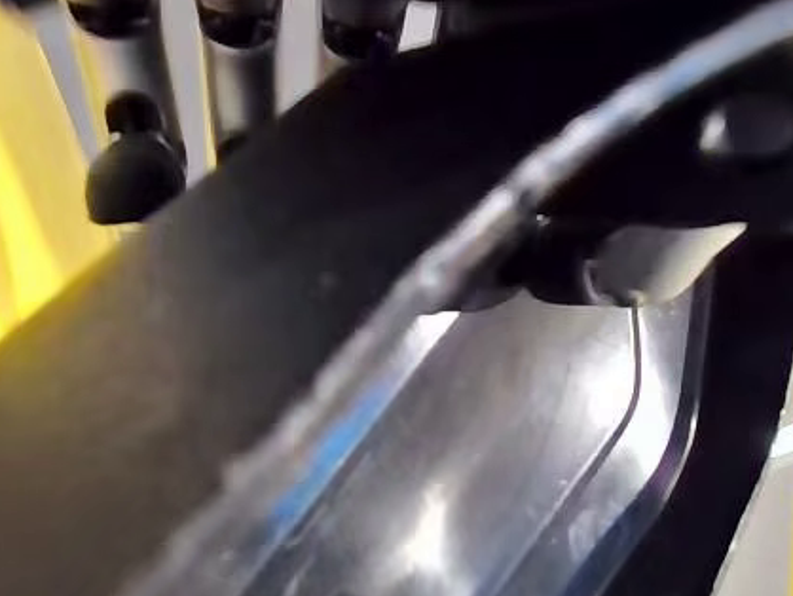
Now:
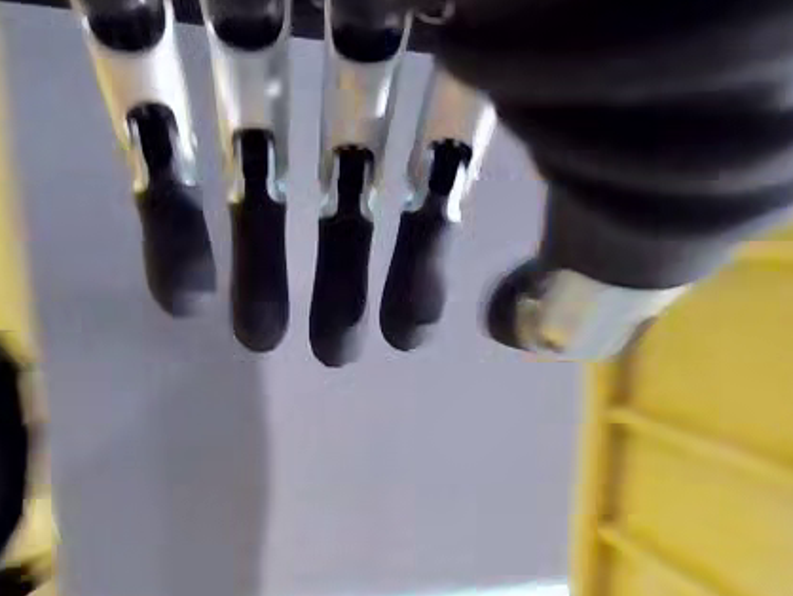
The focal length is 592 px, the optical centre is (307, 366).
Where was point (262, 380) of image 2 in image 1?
hidden
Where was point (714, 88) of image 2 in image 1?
on the gripper
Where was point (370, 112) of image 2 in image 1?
moved
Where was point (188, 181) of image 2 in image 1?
moved
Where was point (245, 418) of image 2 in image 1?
hidden
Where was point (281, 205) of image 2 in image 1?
moved
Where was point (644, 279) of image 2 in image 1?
on the gripper
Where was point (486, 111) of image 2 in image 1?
moved
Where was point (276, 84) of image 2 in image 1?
moved
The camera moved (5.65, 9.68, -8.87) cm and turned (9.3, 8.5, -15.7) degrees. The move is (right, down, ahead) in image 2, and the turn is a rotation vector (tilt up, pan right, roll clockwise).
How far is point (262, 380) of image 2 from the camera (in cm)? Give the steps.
Same point in image 1: hidden, so can't triangulate
Depth by eye ≈ 93.6 cm
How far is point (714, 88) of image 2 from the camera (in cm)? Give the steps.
Same point in image 1: it moves with the camera, so can't triangulate
Depth by eye ≈ 4.8 cm
